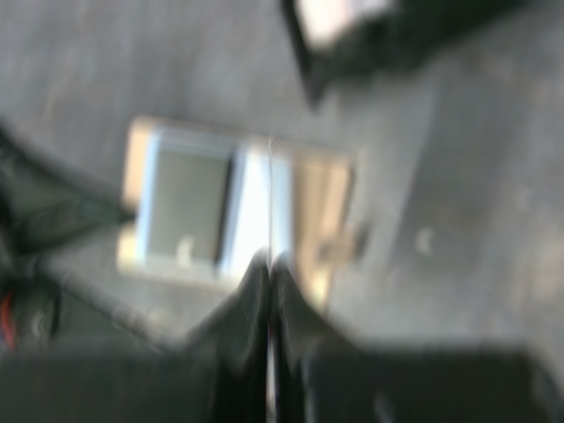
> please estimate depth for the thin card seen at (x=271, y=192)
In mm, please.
~276 mm
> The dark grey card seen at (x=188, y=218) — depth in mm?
~291 mm
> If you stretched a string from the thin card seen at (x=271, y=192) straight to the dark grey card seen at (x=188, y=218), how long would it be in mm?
~63 mm
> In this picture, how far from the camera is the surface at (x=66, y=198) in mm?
~269 mm
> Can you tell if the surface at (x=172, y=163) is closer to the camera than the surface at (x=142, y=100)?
yes
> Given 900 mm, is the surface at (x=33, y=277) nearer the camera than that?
yes
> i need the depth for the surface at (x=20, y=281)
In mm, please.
~422 mm
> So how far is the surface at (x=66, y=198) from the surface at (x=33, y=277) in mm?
~202 mm
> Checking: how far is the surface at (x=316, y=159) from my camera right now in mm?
~271 mm
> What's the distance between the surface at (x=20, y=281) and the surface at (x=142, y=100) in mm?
~238 mm
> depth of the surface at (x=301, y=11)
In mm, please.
~213 mm
